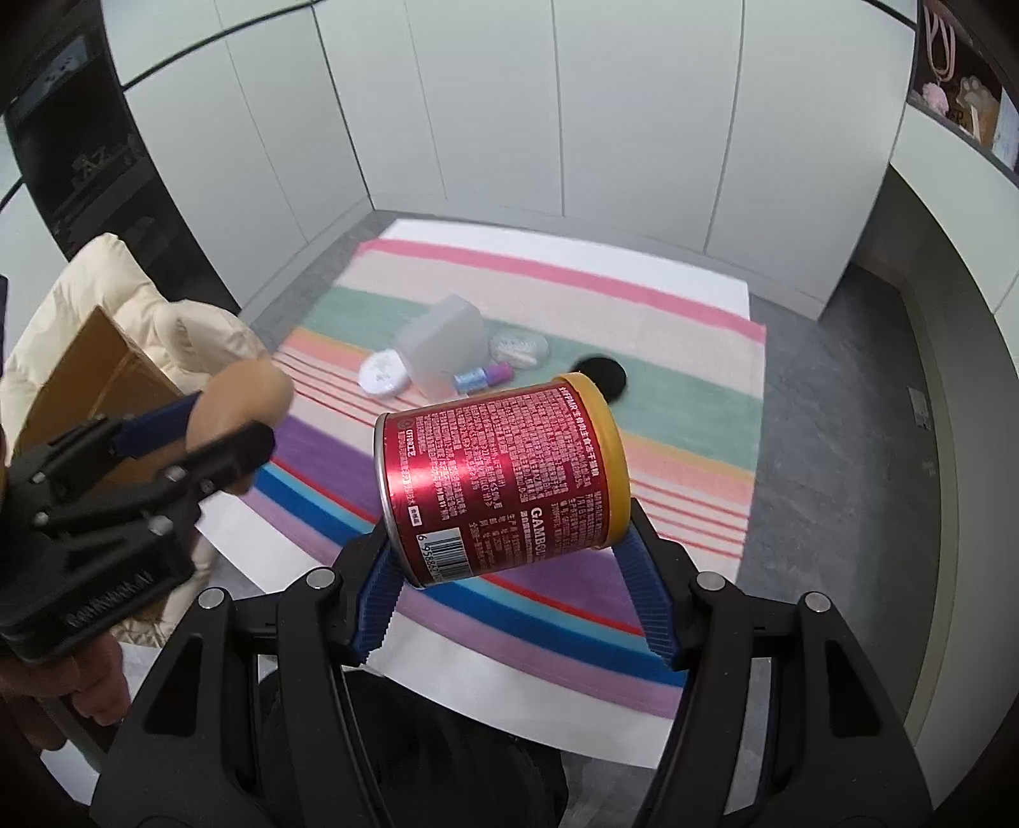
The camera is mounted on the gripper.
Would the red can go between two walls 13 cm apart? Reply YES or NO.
YES.

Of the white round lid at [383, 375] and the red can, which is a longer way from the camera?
white round lid

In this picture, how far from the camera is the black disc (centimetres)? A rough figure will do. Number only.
37

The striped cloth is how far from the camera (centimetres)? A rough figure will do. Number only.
26

